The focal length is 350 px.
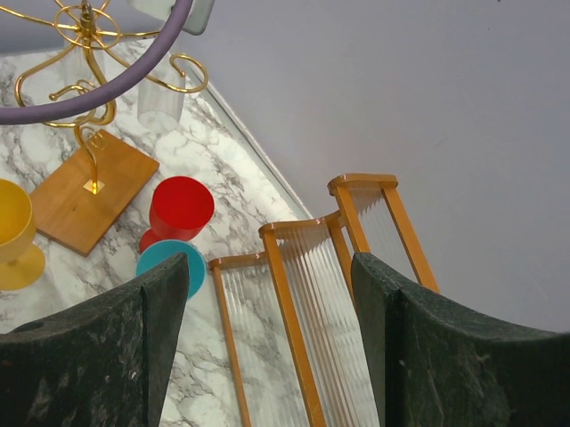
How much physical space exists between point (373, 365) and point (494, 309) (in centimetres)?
59.0

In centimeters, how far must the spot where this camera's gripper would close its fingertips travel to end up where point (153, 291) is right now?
5.5

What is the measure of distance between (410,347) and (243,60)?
75.8 centimetres

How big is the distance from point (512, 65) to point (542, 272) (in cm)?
30.1

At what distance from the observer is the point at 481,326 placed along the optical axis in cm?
6.9

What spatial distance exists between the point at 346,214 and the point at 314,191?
0.35 meters

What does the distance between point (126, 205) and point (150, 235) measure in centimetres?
6.5

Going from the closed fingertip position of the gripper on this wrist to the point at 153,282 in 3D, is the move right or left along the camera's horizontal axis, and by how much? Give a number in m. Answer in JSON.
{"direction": "left", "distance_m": 0.034}

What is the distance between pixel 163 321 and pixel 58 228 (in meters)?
0.51

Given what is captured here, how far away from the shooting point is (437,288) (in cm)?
43.0

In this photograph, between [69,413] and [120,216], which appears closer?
[69,413]

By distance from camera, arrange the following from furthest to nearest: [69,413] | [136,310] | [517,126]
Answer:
[517,126]
[136,310]
[69,413]

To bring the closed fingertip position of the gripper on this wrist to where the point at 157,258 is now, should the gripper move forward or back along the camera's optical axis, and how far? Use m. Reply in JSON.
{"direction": "forward", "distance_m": 0.288}

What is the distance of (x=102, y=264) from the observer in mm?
547

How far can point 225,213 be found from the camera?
691 millimetres

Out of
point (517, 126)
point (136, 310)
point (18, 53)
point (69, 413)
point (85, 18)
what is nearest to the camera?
point (69, 413)

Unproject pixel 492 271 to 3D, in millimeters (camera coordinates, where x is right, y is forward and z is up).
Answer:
(336, 567, -92)

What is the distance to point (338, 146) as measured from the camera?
0.67 meters

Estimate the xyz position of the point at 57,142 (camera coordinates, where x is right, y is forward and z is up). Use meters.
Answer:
(-0.398, 0.603, 0.126)

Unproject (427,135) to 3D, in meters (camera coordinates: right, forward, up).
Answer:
(0.219, 0.544, 0.124)

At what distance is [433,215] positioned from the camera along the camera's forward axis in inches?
23.48

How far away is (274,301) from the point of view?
2.135 ft

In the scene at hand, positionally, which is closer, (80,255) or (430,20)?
(430,20)

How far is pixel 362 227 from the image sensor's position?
1.397 ft

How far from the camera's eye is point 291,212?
767mm

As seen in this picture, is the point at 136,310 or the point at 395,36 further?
the point at 395,36

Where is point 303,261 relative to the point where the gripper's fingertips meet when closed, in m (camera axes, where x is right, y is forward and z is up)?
(0.040, 0.550, -0.075)
